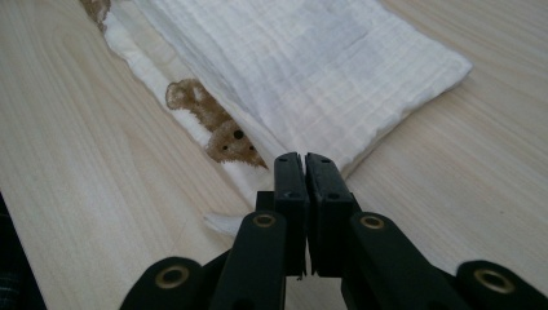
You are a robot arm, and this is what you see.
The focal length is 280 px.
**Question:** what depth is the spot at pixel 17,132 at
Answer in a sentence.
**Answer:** Measured from the camera, the spot at pixel 17,132 is 16.2 centimeters away.

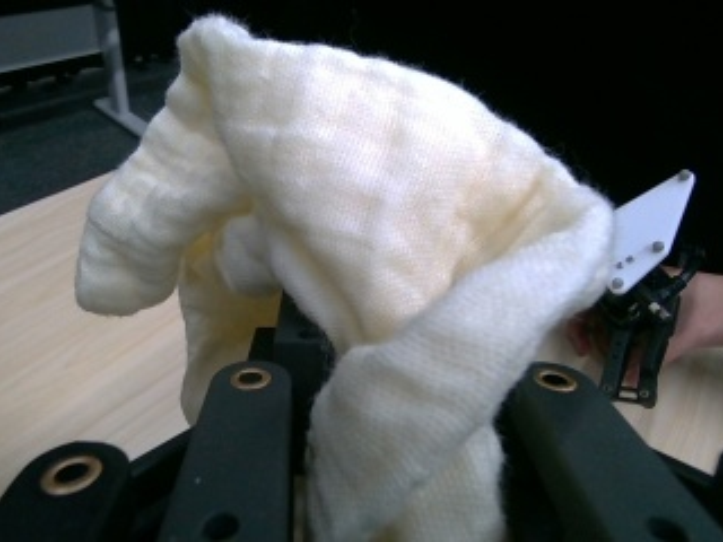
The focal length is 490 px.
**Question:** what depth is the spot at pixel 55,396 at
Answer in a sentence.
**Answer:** Measured from the camera, the spot at pixel 55,396 is 30.9 centimeters away.

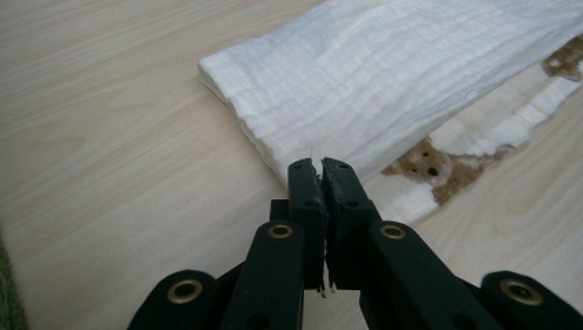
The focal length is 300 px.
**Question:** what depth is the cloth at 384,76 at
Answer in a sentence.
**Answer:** Measured from the camera, the cloth at 384,76 is 17.8 centimeters away.

